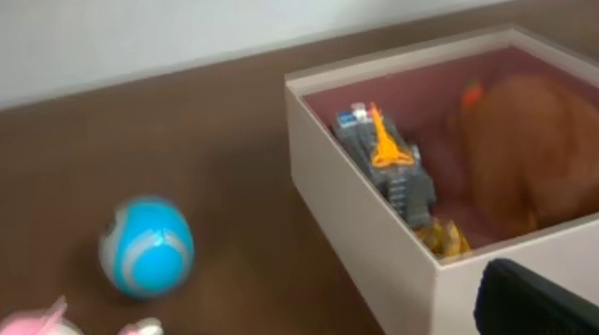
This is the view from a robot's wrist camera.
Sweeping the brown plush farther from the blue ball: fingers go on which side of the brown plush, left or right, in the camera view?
left
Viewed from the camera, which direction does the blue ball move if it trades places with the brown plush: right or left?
right
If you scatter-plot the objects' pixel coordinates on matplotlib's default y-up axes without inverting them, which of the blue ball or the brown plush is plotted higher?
the blue ball
